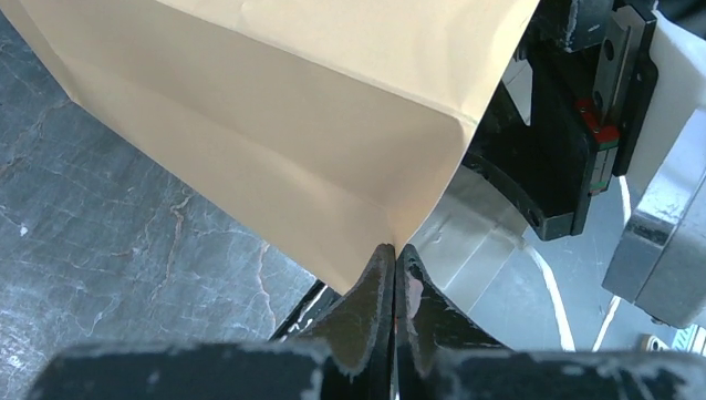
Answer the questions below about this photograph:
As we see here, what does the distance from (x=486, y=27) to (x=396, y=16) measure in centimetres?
2.0

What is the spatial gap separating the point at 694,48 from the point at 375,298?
100 millimetres

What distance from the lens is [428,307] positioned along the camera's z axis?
92 mm

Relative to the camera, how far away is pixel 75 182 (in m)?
0.305

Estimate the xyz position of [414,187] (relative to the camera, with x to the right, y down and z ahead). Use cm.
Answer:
(1.6, -0.3, 12.1)

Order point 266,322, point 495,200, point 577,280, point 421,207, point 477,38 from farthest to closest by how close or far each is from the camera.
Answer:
point 577,280 → point 266,322 → point 495,200 → point 421,207 → point 477,38

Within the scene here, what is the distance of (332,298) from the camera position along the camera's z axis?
1.258 feet

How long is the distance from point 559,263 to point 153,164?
1.376 ft

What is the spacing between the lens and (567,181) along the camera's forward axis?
0.582ft

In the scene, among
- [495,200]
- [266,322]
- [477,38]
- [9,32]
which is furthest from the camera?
[266,322]

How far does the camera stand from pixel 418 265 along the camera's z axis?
0.121 meters

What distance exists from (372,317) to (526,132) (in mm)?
145

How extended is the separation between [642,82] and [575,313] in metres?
0.461

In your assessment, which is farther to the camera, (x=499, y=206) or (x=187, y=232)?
(x=187, y=232)

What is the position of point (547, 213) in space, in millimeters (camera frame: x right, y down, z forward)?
(76, 5, 180)

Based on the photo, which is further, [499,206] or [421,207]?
[499,206]

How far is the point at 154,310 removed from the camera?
321 mm

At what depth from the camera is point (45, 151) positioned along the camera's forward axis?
11.75 inches

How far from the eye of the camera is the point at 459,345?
0.073 meters

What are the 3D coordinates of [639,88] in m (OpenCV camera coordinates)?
(0.084, -0.033, 0.131)

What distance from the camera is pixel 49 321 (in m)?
0.295

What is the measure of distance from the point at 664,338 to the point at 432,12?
0.697 meters

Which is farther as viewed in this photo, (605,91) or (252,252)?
(252,252)
